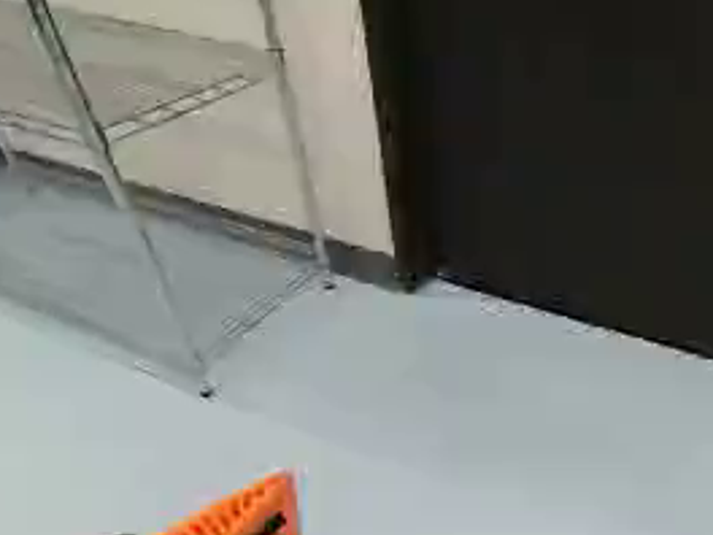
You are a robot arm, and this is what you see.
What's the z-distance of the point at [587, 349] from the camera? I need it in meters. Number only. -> 1.360
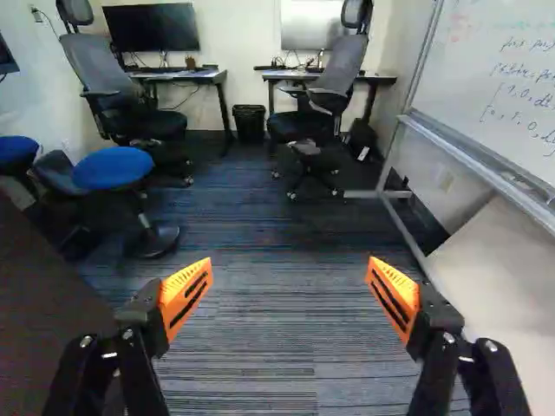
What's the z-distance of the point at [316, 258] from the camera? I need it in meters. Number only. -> 1.256
